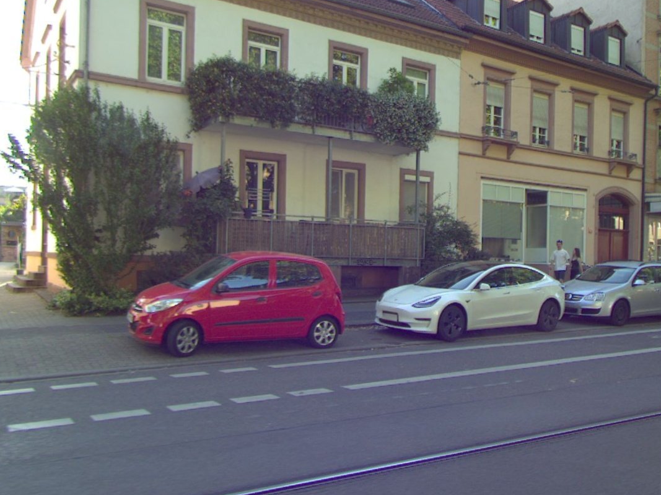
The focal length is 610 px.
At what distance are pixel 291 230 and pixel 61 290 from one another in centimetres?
543

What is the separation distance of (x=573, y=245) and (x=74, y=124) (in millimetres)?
15277

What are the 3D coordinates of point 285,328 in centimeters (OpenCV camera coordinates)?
(-73, 127, 1003)

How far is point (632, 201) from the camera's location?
25.4 meters

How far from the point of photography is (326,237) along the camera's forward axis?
1596 centimetres

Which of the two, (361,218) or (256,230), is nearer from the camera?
(256,230)

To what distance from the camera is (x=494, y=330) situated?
1224 cm

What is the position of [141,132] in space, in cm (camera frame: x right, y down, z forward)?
(-412, -242, 1338)

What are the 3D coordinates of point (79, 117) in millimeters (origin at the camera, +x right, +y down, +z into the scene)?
(-5187, -2598, 12728)

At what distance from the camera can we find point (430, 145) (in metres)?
19.6

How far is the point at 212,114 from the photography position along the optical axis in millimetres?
14591

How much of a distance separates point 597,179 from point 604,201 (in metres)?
3.02

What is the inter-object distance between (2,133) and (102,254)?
3.05 meters

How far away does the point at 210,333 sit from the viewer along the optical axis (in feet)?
31.1

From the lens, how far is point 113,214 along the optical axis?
14.2 meters

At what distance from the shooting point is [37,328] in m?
10.1

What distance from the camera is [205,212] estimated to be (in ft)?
47.1

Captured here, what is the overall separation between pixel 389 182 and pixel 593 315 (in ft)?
22.8

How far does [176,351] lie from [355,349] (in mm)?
2776

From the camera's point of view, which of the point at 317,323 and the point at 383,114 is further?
the point at 383,114

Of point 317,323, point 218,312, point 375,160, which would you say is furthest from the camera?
point 375,160

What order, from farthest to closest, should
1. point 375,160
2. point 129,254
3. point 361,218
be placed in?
point 375,160
point 361,218
point 129,254
